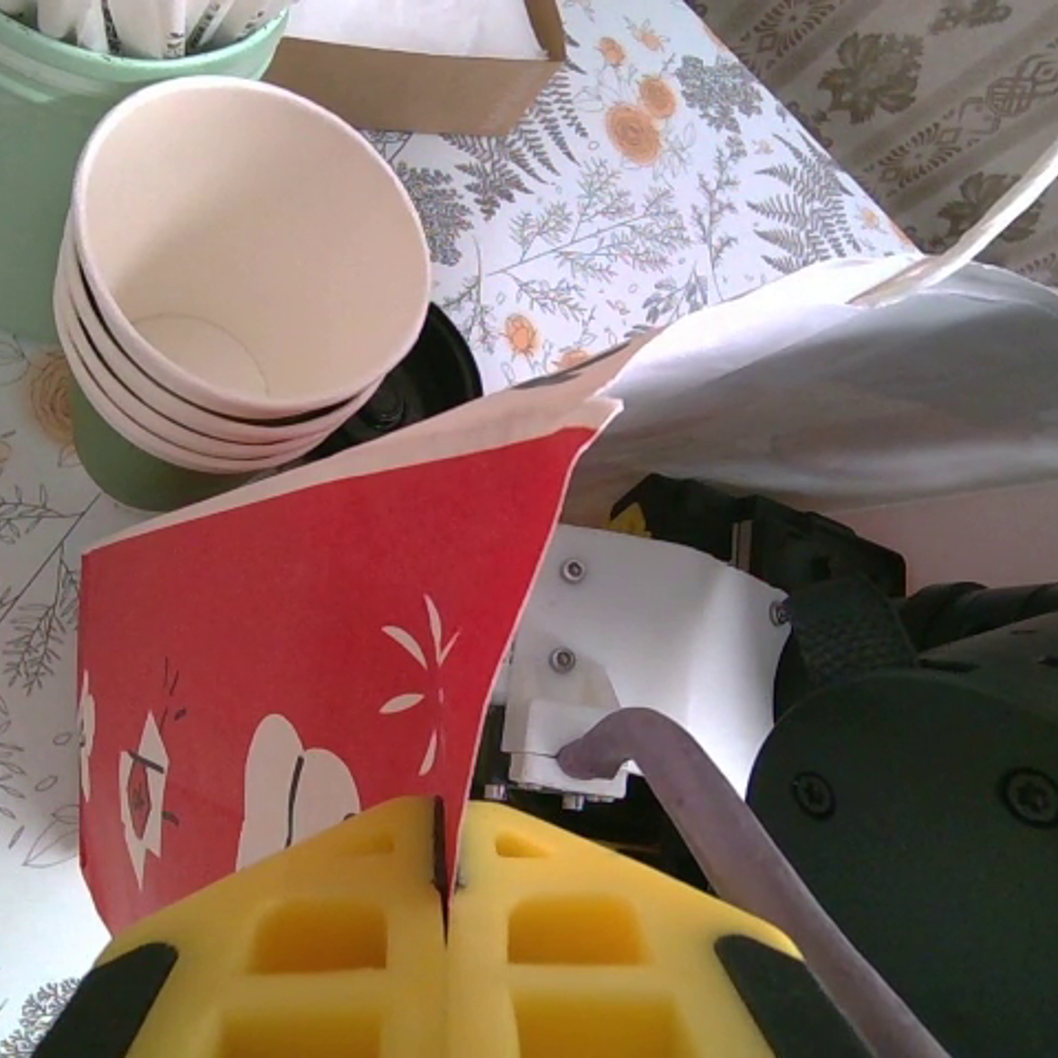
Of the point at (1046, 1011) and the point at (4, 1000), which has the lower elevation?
The point at (4, 1000)

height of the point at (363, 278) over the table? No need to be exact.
136 millimetres

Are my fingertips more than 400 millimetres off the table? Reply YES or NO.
NO

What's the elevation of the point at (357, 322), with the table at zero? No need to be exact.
130 millimetres

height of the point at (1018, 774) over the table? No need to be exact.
280 millimetres

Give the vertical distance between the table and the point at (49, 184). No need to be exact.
103 millimetres

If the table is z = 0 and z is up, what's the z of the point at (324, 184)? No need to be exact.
141 millimetres

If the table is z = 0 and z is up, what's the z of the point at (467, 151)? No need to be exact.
0 millimetres

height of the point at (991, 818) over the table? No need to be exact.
275 millimetres

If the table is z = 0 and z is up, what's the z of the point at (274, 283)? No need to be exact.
96 millimetres

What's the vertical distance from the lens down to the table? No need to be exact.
337 millimetres

